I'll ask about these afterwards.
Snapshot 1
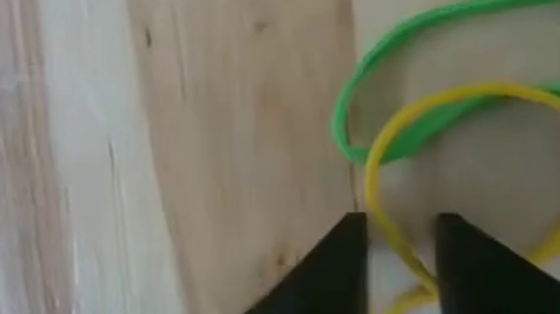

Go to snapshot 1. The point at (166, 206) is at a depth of 11 cm.
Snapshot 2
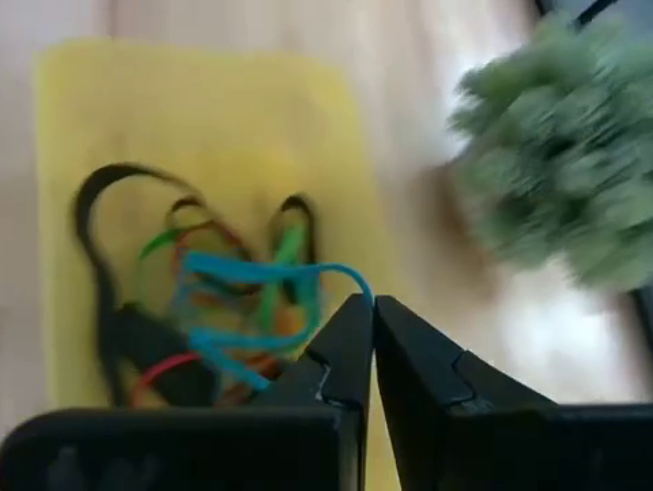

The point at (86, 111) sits 23 cm from the camera.
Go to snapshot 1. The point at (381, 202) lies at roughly 10 cm from the camera.
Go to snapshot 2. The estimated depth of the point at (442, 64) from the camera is 34 cm.
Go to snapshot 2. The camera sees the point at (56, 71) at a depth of 23 cm.
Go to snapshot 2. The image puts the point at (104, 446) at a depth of 3 cm.
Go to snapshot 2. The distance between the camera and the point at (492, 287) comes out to 29 cm.
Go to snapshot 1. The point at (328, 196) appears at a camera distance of 11 cm.
